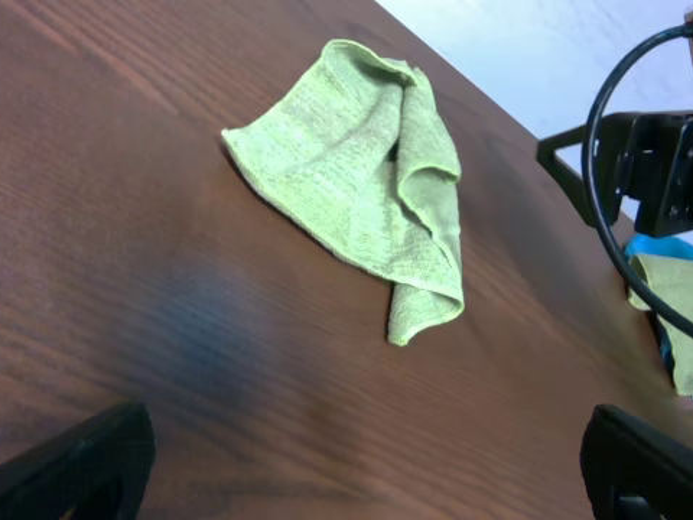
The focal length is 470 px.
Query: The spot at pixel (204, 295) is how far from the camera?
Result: Depth: 24.8 centimetres.
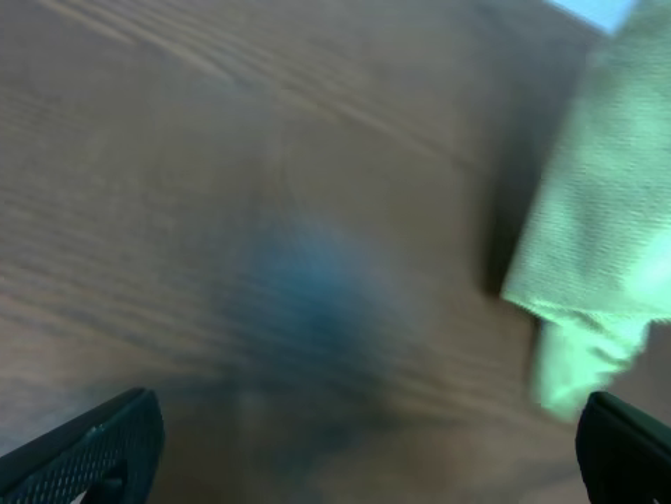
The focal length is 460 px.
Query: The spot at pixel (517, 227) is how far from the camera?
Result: Depth: 31.9 centimetres.
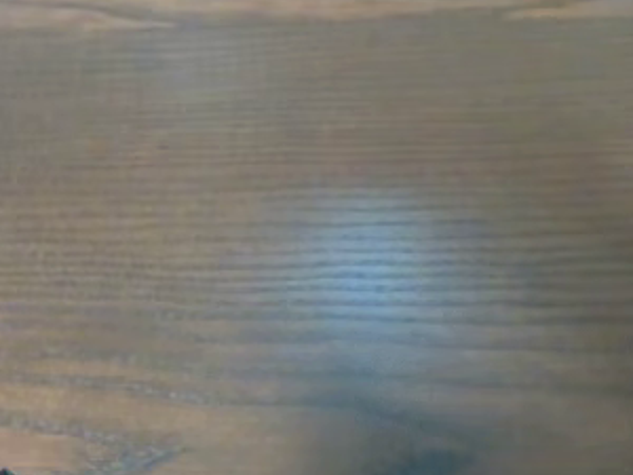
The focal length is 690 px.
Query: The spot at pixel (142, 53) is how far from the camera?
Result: Depth: 28.5 centimetres.
